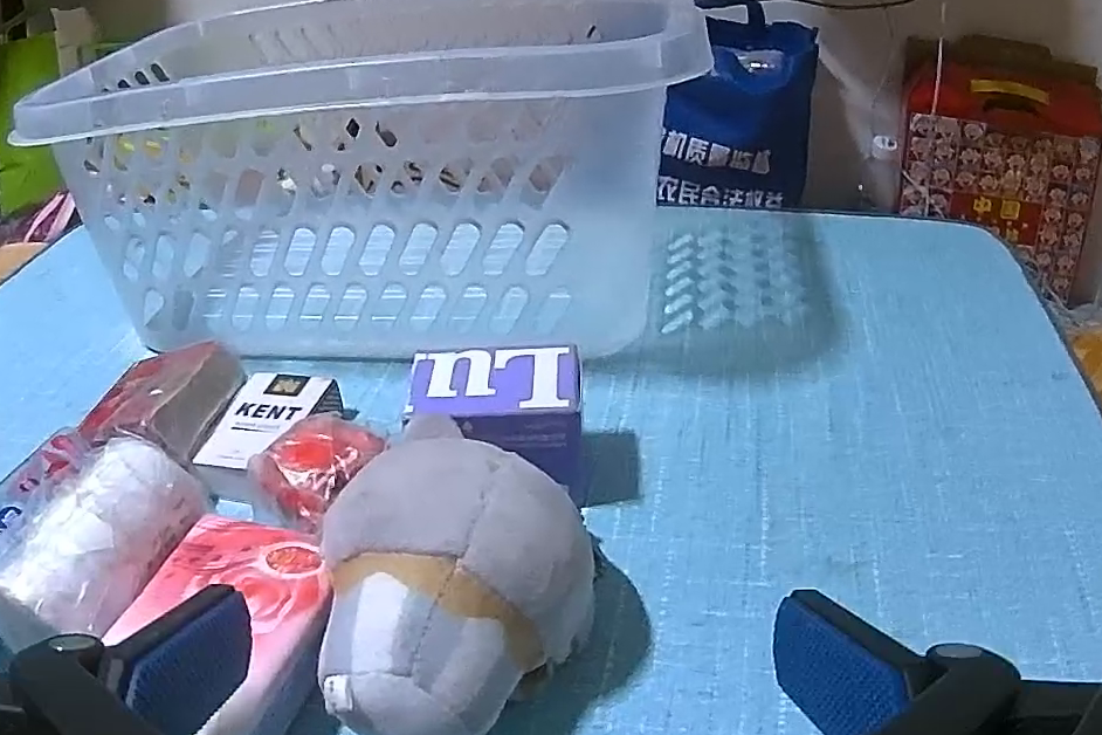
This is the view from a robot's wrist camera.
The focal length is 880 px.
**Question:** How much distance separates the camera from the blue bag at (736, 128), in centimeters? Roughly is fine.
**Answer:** 90 cm

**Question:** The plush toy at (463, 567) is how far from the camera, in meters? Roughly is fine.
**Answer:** 0.19 m

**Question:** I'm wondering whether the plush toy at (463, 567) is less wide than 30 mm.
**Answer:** no

